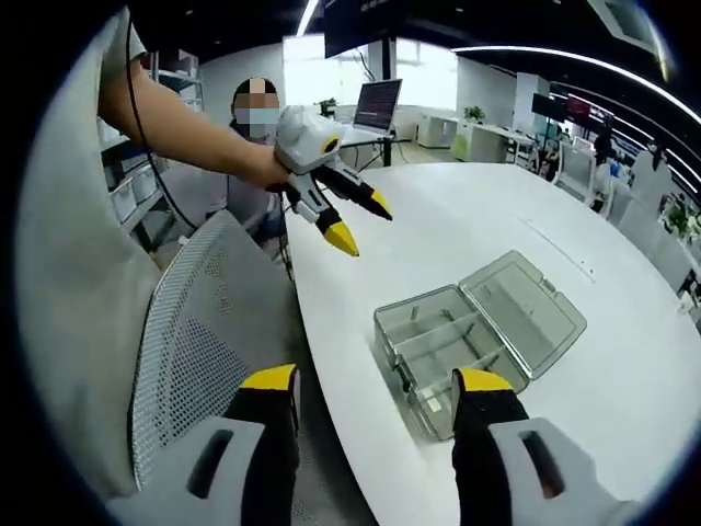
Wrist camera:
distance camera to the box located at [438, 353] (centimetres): 26.1
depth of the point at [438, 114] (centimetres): 390.9
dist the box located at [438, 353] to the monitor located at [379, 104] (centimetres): 92.5
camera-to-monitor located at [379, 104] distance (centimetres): 77.5
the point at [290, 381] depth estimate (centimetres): 9.0
